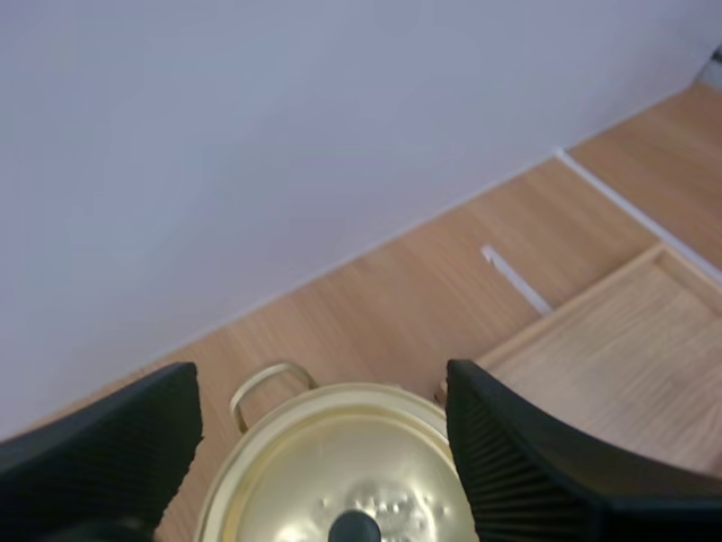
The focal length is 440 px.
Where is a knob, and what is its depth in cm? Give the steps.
Location: (352, 526)
Opposite edges: (332, 525), (378, 525)
Apparent size = 378 - 332 = 46 px
Physical size ~ 2.3 cm
Distance from the camera = focal length * physical size / apparent size = 440 * 2.3 / 46 = 22.0 cm
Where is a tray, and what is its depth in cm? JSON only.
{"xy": [609, 361], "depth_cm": 35.6}
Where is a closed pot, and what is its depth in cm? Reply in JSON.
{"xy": [295, 475], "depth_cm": 25.3}
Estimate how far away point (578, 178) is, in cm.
48.4
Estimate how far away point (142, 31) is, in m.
0.18
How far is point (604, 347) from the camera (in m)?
0.36
